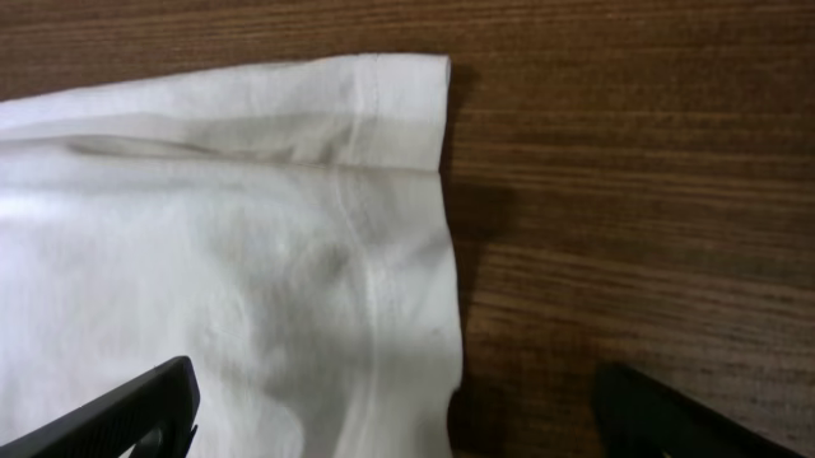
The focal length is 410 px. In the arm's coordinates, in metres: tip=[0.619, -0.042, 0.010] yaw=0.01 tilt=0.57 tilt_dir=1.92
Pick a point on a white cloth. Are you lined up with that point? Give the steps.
White cloth: at (224, 235)
Going straight down, the gripper lands at: (415, 364)
Offset right in the image: about -0.059 m
Offset up in the image: about 0.035 m
Image right, in the arm's axes = (cos(yaw), sin(yaw)) = (cos(0.01), sin(0.01)) = (1.000, 0.010)
Image up, in the arm's axes = (-sin(yaw), cos(yaw)) = (-0.010, 1.000)
Move = offset right * image right + offset up * image up = -0.059 * (1.000, 0.010) + 0.035 * (-0.010, 1.000) = (-0.059, 0.034) m
Target = tip + move = (0.619, -0.042) + (-0.059, 0.034) = (0.560, -0.008) m
Distance to move = sqrt((-0.059)^2 + 0.034^2) = 0.068 m
Lined up (within 0.02 m)? 0.068 >= 0.02, so no
